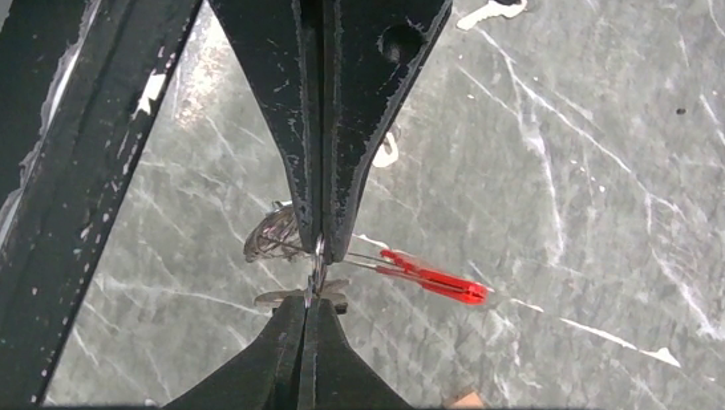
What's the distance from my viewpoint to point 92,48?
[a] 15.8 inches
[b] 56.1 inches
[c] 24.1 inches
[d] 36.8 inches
a

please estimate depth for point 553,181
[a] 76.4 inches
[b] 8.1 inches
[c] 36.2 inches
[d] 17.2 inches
d

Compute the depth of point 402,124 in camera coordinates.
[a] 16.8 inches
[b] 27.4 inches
a

